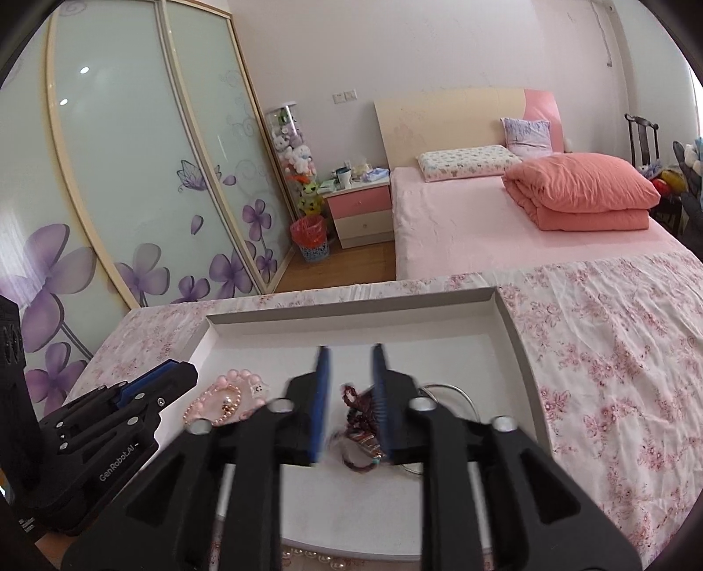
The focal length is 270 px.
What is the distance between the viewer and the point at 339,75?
154.7 centimetres

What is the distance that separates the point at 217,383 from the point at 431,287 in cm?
24.6

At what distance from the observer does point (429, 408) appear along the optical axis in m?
0.074

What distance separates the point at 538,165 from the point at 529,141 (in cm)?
90.6

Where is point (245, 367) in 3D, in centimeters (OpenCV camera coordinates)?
(-10.9, 8.6, 25.7)

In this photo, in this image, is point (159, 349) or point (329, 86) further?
point (329, 86)

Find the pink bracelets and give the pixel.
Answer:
(229, 395)

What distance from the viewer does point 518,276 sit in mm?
268

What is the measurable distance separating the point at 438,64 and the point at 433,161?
0.833m

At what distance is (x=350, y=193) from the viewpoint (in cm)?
175.2

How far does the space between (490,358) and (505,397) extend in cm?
3.9

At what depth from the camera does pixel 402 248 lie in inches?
39.32

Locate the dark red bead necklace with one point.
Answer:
[358,406]

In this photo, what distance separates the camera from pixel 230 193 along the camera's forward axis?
143.6cm

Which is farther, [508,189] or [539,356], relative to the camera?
[508,189]

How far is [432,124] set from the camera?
1629 millimetres

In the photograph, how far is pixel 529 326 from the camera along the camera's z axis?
0.211 metres

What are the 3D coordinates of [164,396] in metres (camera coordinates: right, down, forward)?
(-0.109, 0.065, 0.121)

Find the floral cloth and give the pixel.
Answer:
[615, 351]

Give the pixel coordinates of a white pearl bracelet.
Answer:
(307, 556)

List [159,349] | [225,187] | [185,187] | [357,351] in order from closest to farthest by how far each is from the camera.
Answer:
[357,351] < [159,349] < [185,187] < [225,187]
